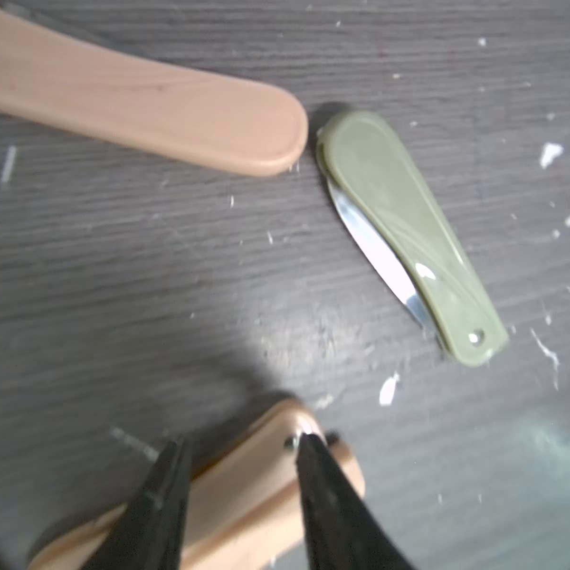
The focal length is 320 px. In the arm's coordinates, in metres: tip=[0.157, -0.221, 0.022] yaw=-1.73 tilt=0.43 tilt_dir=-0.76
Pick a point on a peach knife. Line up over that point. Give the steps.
Peach knife: at (234, 498)
Where the gripper would land: (231, 435)
Offset right in the picture ≈ -0.002 m
Offset up in the picture ≈ -0.015 m
Picture right, in the arm's axes = (cos(yaw), sin(yaw)) = (cos(-1.73), sin(-1.73)) = (-0.159, -0.987)
Picture up, in the arm's axes = (-sin(yaw), cos(yaw)) = (0.987, -0.159)
Move = offset right × picture right + offset up × picture up = -0.002 × (-0.159, -0.987) + (-0.015) × (0.987, -0.159) = (-0.014, 0.004) m
Target = tip + move = (0.157, -0.221) + (-0.014, 0.004) = (0.143, -0.217) m
Length of the move = √((-0.014)² + 0.004²) = 0.015 m
Lined up before moving (within 0.02 m)? 0.015 < 0.02, so yes
